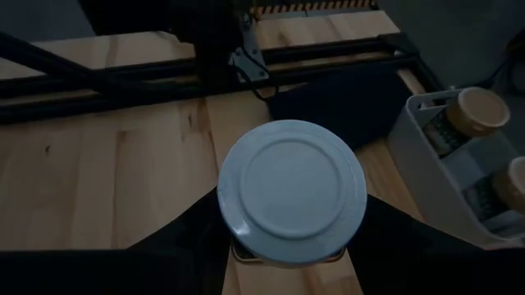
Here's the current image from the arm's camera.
Operator: Does the white-capped jar @ x=292, y=190 fit in 0.027 m of space side to side?
Robot: no
Operator: What's the distance from my viewpoint to the white-capped jar @ x=292, y=190? (Unit: m) A rough figure will do.
Robot: 0.08 m
